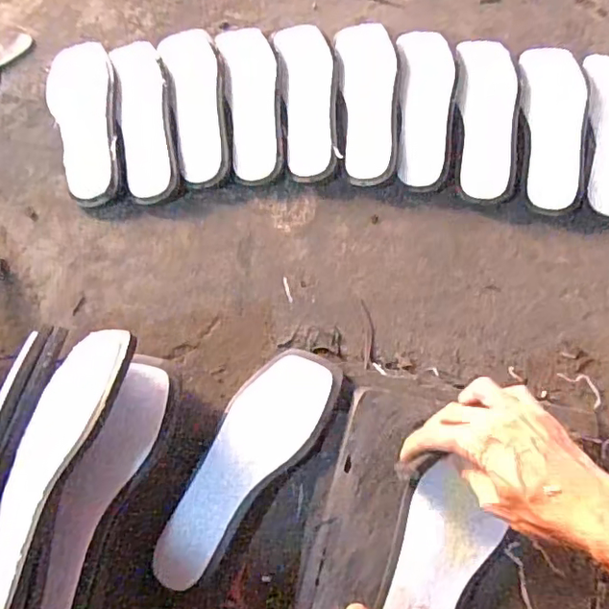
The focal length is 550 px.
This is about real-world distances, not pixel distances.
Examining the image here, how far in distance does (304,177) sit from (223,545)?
42.0cm

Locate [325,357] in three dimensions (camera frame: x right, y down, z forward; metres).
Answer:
(0.022, 0.058, 0.602)

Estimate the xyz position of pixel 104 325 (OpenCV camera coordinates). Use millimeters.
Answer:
(-229, 24, 633)

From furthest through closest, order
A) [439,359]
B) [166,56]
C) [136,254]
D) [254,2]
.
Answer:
[254,2] > [166,56] > [136,254] > [439,359]

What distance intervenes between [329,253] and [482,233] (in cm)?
18.2

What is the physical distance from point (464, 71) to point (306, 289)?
364mm

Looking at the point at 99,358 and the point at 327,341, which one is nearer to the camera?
the point at 99,358

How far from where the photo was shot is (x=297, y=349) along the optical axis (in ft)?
1.96

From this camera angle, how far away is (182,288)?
646 millimetres

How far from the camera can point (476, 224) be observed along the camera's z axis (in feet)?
2.16

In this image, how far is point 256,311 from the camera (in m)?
0.63

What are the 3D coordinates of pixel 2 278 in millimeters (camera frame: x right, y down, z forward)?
(-353, -31, 648)

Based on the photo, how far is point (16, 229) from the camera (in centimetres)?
68.9

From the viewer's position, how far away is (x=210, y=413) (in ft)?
1.95

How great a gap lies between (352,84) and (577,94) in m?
0.28

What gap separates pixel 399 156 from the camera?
682 mm

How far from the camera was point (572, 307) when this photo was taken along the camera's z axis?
2.030 ft

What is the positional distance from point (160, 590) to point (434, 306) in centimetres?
40.4

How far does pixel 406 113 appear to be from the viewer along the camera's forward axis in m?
0.70

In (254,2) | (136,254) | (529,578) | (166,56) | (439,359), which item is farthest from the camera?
(254,2)

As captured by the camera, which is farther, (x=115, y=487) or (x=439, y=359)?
(x=439, y=359)

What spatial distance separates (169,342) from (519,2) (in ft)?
2.28

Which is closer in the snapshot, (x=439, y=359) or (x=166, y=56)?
(x=439, y=359)
